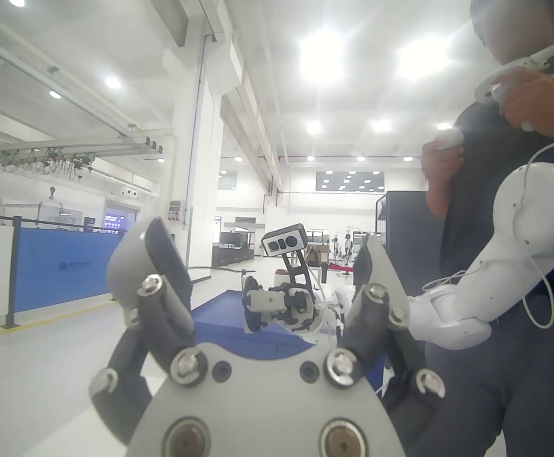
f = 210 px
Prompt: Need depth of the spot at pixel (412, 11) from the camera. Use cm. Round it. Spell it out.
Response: Three hundred twenty-eight centimetres.

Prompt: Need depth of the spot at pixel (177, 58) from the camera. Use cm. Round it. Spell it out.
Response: Four hundred eighteen centimetres.

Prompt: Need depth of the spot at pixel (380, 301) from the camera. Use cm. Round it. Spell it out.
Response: Eight centimetres.

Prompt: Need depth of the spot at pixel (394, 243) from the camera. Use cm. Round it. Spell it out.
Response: One hundred eighty-three centimetres.

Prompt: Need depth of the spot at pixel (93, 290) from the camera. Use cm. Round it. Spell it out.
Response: Two hundred eighty-seven centimetres.

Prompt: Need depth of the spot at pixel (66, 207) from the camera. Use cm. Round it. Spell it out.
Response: Four hundred thirty centimetres.

